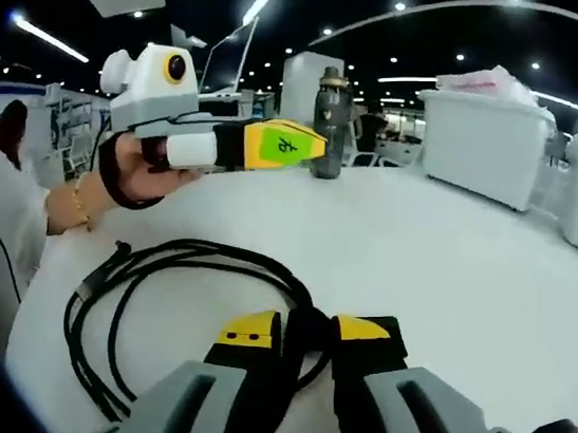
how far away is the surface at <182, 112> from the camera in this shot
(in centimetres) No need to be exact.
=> 16 cm
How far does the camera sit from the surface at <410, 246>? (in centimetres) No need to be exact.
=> 21 cm
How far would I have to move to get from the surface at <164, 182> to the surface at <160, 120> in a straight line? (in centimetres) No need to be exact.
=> 5 cm
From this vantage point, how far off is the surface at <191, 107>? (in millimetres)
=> 167 mm
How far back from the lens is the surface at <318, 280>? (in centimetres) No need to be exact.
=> 17 cm
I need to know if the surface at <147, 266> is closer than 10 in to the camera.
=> Yes
